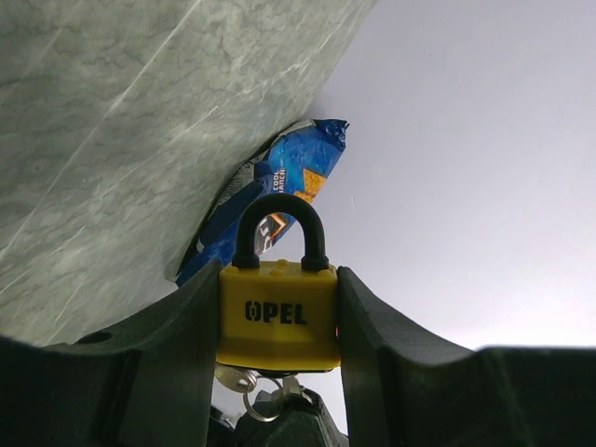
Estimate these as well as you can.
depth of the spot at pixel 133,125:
15.7 cm
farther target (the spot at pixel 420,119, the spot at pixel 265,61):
the spot at pixel 420,119
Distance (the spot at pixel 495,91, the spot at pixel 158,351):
61.7 cm
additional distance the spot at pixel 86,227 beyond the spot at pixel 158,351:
10.0 cm
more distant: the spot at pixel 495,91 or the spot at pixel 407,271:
the spot at pixel 407,271
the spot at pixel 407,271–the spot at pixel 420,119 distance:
25.2 cm
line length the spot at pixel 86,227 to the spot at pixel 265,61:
16.4 cm
